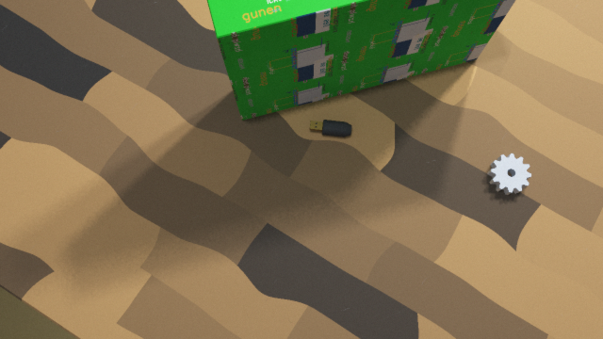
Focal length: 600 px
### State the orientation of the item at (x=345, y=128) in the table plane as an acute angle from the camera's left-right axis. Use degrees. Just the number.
7

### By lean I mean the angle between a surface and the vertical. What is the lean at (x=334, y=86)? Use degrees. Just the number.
0

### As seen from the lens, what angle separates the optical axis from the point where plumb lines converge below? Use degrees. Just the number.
14

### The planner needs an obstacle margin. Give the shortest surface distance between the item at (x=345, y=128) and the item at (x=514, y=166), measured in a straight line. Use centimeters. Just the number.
13

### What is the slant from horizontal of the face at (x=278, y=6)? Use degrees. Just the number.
0

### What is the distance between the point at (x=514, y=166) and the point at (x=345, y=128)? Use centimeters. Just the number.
16

